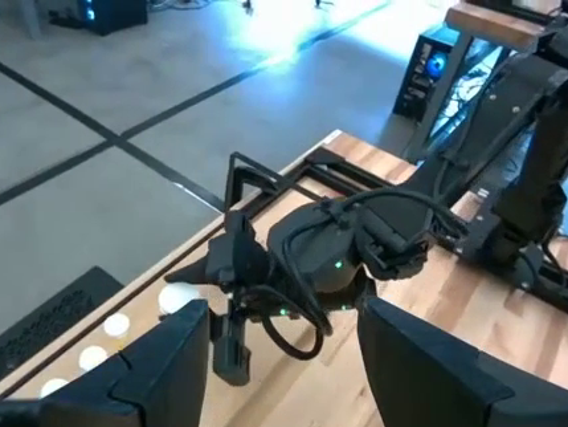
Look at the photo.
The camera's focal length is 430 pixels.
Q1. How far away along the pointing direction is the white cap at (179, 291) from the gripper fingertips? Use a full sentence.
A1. The approach-axis offset between the TCP and the white cap at (179, 291) is 33.4 centimeters.

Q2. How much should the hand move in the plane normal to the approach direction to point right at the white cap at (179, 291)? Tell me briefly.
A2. Shift 8.3 centimeters left and 15.8 centimeters down.

